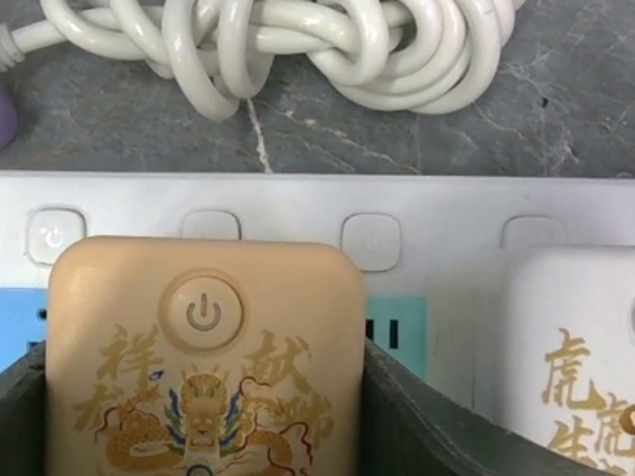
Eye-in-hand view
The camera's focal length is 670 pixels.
How far from the camera would you say pixel <111, 287> is (centimetres)?
11.1
how far pixel <615, 175> from pixel <145, 125>
Answer in centimetres.
14.4
What distance separates pixel <126, 140> from the camera (centimetres)?
20.7
Where along the depth axis is pixel <145, 125>, counting from the camera (centimetres)?
20.8
What's the distance from my viewpoint to pixel <545, 119> (centimetres)?
22.0
